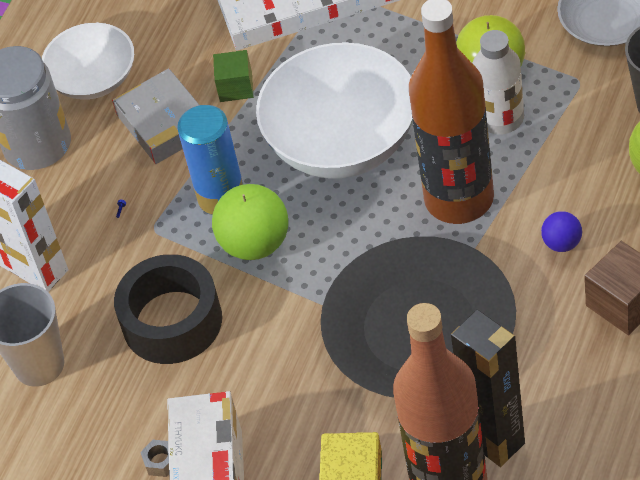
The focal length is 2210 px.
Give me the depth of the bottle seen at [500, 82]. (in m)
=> 2.35
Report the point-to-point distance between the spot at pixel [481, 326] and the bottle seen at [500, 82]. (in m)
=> 0.40
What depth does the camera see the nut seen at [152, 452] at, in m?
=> 2.23
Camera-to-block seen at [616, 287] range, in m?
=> 2.22
